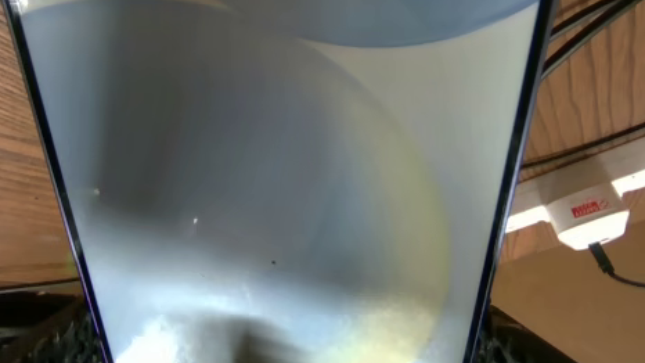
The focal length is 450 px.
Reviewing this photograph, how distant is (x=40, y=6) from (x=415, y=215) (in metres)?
0.07

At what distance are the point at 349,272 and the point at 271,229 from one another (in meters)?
0.02

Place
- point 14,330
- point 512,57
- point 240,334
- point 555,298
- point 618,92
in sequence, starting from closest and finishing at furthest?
1. point 512,57
2. point 240,334
3. point 618,92
4. point 14,330
5. point 555,298

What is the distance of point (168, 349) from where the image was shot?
0.294ft

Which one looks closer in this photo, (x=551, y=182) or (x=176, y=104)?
(x=176, y=104)

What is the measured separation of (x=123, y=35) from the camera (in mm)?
63

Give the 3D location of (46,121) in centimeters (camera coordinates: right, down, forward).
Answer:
(-4.4, -1.0, 6.8)

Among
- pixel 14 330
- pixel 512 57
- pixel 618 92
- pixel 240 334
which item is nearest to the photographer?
pixel 512 57

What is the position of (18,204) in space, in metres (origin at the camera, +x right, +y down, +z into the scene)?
(-0.158, 0.012, 0.224)

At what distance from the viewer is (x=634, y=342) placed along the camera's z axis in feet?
2.13

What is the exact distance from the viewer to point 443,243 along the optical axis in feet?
0.26

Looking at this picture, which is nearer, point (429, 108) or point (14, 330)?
point (429, 108)

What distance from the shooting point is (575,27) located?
0.632 ft

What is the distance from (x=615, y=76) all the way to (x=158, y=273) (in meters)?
0.27

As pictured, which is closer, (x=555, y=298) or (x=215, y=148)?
(x=215, y=148)

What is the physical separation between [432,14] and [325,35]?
0.050 ft

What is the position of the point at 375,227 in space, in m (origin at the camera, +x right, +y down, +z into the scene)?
(0.009, 0.008, 0.078)

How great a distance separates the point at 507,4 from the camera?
62 mm

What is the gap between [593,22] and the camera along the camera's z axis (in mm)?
194

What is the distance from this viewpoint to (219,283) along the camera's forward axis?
8.2 cm

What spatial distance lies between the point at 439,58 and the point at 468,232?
0.03 metres

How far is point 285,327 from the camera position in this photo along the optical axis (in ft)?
0.28

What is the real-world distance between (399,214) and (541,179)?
1.112 feet
